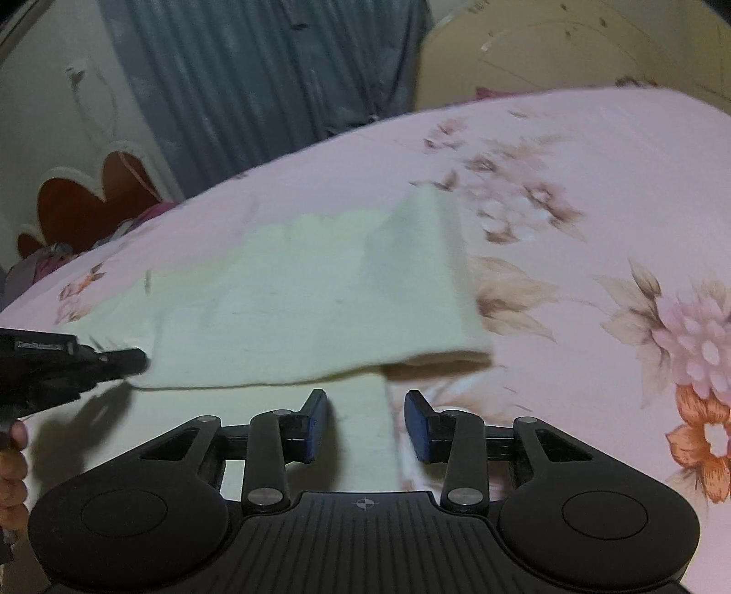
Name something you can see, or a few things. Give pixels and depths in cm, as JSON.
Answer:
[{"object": "pink floral bedsheet", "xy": [594, 182], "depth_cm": 24.0}]

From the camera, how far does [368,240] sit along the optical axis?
26.0 cm

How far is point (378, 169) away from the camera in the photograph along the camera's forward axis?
0.357 metres

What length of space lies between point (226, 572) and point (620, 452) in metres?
0.152

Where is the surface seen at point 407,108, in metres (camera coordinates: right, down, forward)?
(0.183, -0.911, 1.301)

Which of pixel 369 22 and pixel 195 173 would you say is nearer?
pixel 369 22

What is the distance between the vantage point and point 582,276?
0.181 metres

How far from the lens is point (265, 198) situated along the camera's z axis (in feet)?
1.248

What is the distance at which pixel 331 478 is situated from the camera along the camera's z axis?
0.448 feet

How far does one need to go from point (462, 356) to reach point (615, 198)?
0.208 metres

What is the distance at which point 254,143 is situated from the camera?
1359 mm

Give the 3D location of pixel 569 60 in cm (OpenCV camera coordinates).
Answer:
(102.0, -127.7, 110.7)

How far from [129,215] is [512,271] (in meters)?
1.942

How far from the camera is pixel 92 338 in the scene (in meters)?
0.289

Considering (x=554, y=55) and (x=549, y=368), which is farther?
(x=554, y=55)

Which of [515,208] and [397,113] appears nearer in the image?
[515,208]

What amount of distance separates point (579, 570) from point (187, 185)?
5.915ft

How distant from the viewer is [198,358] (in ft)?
0.715
